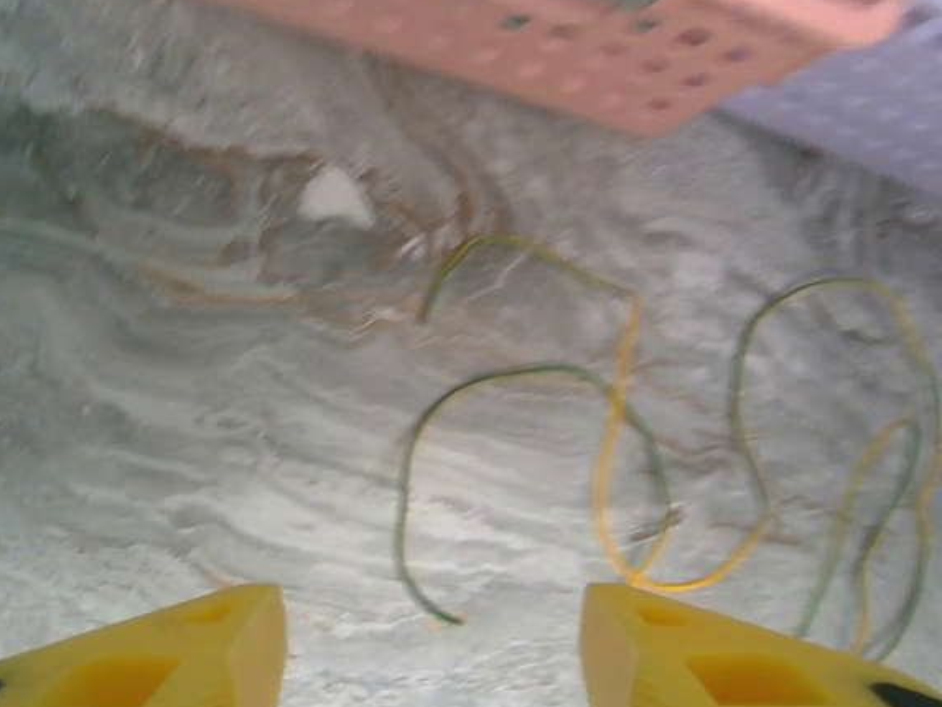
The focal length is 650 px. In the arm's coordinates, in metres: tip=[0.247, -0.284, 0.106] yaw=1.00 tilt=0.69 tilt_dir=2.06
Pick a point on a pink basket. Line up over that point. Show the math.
Pink basket: at (555, 46)
Where the gripper would land: (309, 548)
Offset right in the image ≈ 0.056 m
Offset up in the image ≈ 0.136 m
Image right, in the arm's axes = (cos(yaw), sin(yaw)) = (cos(1.00), sin(1.00)) = (0.540, 0.841)
Image up, in the arm's axes = (-sin(yaw), cos(yaw)) = (-0.841, 0.540)
Move = offset right × image right + offset up × image up = 0.056 × (0.540, 0.841) + 0.136 × (-0.841, 0.540) = (-0.084, 0.121) m
New position = tip + move = (0.247, -0.284) + (-0.084, 0.121) = (0.163, -0.163) m
Distance to move = √((-0.084)² + 0.121²) = 0.147 m
Already lined up (within 0.02 m)? 0.147 ≥ 0.02, so no
